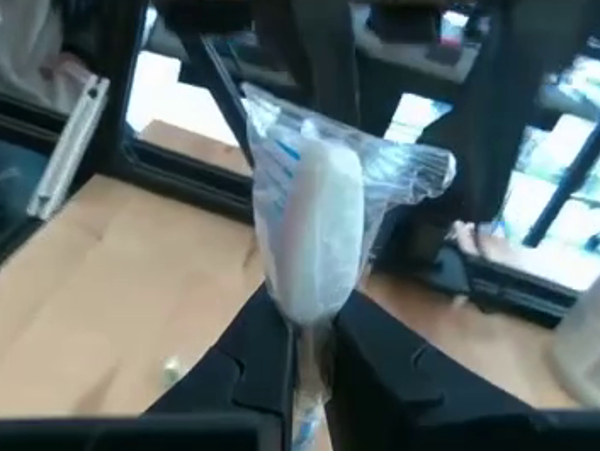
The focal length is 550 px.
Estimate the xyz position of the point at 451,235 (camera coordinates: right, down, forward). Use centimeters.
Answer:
(17.8, 1.1, 67.1)

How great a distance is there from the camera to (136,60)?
1.720 ft

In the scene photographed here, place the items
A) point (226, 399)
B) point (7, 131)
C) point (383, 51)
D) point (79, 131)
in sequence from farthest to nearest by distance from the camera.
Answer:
point (383, 51)
point (7, 131)
point (79, 131)
point (226, 399)

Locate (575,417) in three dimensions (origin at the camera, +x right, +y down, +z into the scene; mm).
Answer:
(18, 13, 38)

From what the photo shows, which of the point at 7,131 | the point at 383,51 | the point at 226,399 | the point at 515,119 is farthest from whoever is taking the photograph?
the point at 383,51

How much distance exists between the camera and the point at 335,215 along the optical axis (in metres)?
0.079

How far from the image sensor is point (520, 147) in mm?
150

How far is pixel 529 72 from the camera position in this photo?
0.151 meters

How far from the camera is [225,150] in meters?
0.718

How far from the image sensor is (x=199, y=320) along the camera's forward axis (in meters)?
0.453

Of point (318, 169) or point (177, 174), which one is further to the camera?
point (177, 174)

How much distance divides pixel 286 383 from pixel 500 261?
67.1 centimetres

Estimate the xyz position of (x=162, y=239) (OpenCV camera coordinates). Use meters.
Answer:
(-0.134, 0.013, 0.528)

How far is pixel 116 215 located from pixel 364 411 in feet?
1.646

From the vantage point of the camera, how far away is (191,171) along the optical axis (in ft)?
2.033

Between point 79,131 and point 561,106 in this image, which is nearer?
point 79,131

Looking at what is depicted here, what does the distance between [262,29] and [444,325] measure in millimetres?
447

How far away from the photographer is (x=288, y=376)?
0.068m

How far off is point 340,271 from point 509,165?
0.082m

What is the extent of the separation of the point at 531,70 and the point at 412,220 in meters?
0.449

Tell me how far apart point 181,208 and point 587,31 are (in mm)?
469

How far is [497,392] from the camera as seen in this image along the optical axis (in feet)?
0.216

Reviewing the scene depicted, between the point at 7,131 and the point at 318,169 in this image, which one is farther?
the point at 7,131
